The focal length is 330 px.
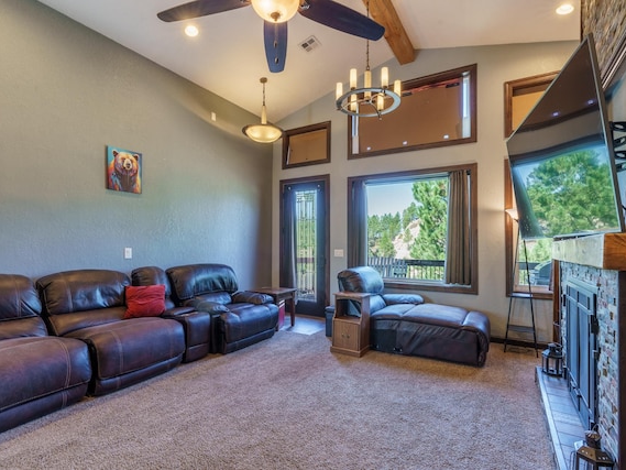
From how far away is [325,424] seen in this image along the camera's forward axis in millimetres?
2314

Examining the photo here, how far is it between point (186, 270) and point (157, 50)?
9.17 ft

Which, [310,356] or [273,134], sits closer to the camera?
[310,356]

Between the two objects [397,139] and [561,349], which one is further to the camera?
[397,139]

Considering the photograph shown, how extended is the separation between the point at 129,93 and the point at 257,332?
3353 mm

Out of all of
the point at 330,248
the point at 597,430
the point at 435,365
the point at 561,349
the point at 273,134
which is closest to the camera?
the point at 597,430

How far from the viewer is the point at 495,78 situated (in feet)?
14.2

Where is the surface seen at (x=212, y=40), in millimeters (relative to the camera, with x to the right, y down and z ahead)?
(-1245, -2423, 4103)

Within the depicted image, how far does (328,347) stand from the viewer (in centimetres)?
406

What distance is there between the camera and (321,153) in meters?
5.77

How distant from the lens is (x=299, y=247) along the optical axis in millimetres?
6017

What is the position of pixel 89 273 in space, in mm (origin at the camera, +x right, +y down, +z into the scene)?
(-2327, 400, 3446)

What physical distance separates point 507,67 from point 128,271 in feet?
17.9

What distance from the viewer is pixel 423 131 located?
4890mm

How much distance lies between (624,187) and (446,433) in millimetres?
2028

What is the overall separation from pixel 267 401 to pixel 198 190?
3.31 metres

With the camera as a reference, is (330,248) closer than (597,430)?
No

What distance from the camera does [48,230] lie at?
334 centimetres

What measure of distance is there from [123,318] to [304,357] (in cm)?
194

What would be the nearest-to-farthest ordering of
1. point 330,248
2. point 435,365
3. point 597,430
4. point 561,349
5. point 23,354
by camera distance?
point 597,430
point 23,354
point 561,349
point 435,365
point 330,248

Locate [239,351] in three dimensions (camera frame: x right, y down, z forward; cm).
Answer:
(-86, 136, 386)

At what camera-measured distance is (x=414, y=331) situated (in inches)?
144

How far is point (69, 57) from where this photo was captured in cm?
350
